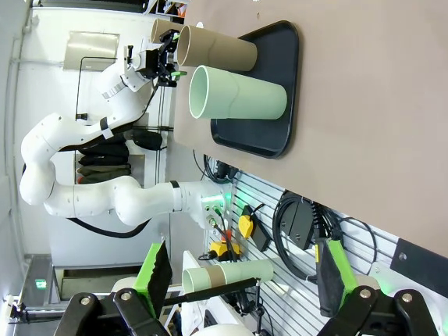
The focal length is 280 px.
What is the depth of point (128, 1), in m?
3.567
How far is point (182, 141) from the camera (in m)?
1.031
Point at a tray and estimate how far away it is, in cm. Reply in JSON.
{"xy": [264, 138], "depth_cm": 56.3}
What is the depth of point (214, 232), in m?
0.978
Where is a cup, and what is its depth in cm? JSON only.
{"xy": [220, 94], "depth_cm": 42.0}
